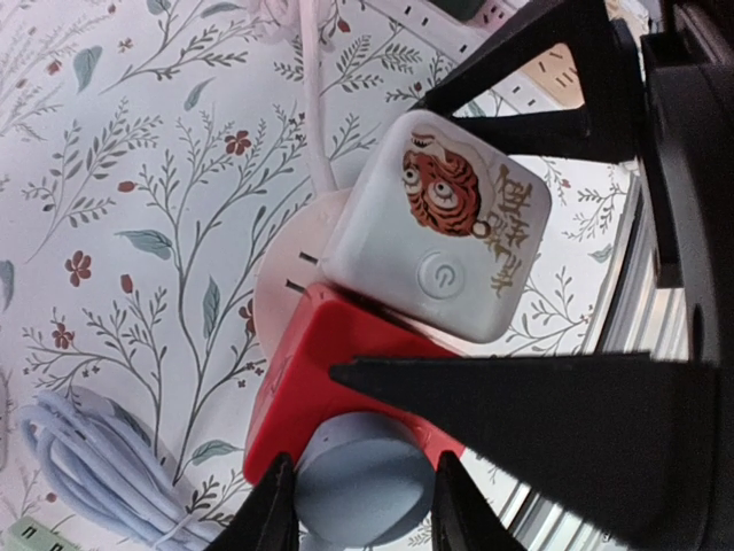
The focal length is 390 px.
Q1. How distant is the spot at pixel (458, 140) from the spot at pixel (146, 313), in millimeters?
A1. Around 157 millimeters, point to point.

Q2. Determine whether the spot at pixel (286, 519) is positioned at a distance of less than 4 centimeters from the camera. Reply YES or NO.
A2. NO.

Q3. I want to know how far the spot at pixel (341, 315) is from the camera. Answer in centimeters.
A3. The depth is 9.8 centimeters.

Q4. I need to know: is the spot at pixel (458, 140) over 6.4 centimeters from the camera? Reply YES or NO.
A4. YES.

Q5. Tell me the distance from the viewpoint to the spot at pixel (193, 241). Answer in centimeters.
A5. Looks like 17.8 centimeters.

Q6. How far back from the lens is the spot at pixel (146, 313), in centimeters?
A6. Roughly 16.8 centimeters from the viewpoint.

